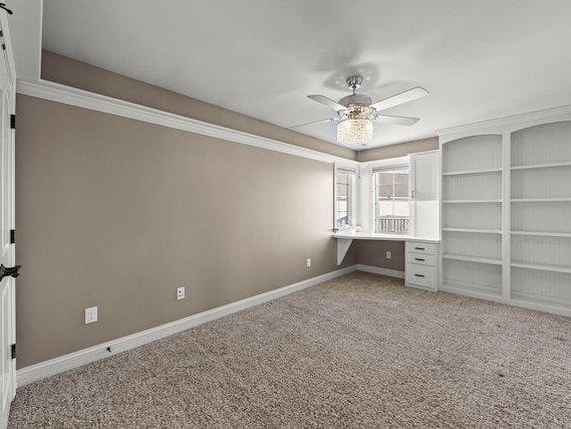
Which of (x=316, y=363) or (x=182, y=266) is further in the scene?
(x=182, y=266)

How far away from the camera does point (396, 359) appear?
2.48 m

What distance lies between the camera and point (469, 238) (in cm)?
440

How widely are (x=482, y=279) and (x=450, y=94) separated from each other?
2.77m

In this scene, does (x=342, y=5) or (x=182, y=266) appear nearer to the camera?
(x=342, y=5)

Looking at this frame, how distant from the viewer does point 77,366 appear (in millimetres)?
2372

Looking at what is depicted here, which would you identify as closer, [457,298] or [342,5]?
[342,5]

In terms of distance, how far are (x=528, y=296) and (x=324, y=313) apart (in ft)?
9.02

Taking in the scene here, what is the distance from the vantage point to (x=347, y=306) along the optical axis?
12.3 feet

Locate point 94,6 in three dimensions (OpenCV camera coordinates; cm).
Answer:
(-115, -125, 178)

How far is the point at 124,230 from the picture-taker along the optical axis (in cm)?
265

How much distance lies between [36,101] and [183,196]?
4.37ft

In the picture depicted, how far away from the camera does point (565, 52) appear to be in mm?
2212

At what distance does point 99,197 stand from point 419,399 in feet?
9.43

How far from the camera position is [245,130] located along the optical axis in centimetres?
372

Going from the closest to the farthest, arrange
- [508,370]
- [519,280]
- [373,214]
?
[508,370]
[519,280]
[373,214]

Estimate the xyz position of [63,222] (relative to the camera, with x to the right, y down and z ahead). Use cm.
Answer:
(-173, 6, 232)

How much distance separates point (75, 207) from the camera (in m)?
2.37

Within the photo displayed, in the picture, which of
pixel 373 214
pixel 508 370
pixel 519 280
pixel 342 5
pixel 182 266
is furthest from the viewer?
pixel 373 214

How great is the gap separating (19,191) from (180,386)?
1.80 metres

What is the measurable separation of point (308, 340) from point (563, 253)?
133 inches

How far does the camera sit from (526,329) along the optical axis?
10.2ft

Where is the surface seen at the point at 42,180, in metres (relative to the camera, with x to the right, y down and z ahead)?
(-1.81, -0.26, 2.21)
